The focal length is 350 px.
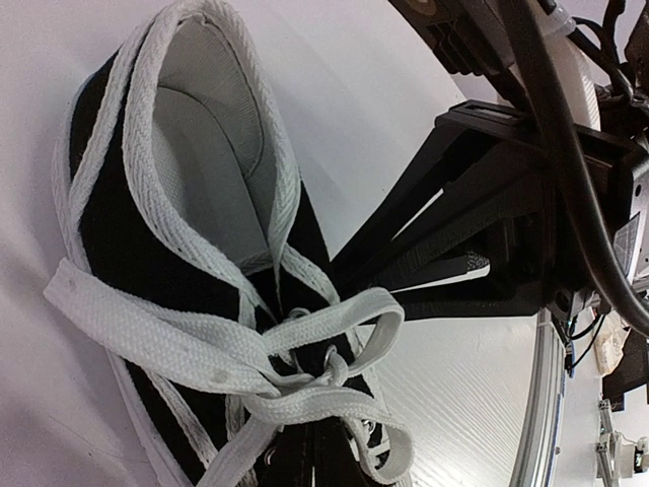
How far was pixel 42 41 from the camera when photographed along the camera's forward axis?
0.400 ft

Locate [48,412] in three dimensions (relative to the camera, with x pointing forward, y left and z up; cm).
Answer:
(8.9, 9.7, -6.4)

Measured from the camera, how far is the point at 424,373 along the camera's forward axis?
22.0 centimetres

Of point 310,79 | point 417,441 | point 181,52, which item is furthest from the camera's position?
point 310,79

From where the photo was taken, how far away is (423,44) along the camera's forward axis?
465mm

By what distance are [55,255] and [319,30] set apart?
28.5 cm

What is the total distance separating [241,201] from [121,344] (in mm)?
86

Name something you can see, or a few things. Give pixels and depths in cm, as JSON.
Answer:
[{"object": "tongue", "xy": [304, 370], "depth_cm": 8.7}]

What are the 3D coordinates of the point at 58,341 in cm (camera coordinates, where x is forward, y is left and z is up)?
(10.1, 9.6, -3.9)

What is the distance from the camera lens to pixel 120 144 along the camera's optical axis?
0.073 m

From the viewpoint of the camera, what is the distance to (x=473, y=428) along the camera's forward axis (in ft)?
0.784

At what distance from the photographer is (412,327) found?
0.227 m

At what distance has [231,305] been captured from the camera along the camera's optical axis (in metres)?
0.082

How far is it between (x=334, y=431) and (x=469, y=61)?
0.115 m

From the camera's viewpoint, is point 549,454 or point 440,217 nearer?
point 440,217

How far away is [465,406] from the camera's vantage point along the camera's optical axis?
241 mm

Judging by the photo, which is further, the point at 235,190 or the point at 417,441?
the point at 417,441

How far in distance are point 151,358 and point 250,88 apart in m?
0.081
